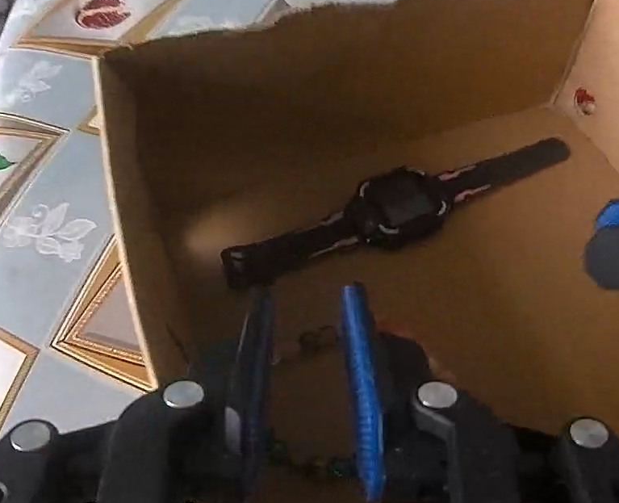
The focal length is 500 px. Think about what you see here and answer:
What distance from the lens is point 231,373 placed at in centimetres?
8.9

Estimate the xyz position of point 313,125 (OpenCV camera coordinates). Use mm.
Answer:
(2, -68, 263)

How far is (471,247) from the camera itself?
266 mm

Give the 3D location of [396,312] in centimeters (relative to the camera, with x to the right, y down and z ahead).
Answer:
(4.3, 3.1, 24.4)

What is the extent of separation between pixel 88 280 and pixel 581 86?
0.343 meters

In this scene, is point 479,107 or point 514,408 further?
point 479,107

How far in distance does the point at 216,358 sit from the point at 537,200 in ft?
0.829

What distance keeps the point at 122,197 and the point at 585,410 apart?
0.770 ft

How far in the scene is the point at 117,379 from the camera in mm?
224

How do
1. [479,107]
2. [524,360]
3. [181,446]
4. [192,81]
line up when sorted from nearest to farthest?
[181,446] → [192,81] → [524,360] → [479,107]

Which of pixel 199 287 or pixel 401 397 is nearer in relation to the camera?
pixel 401 397

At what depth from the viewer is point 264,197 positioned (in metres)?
0.276

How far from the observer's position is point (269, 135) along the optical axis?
0.259 metres

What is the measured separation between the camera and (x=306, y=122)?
260 mm

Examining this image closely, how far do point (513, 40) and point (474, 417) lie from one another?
259mm

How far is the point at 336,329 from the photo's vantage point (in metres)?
0.240

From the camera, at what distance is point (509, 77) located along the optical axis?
289 mm

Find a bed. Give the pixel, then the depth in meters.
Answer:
(34, 220), 0.267 meters

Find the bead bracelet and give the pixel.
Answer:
[312, 341]
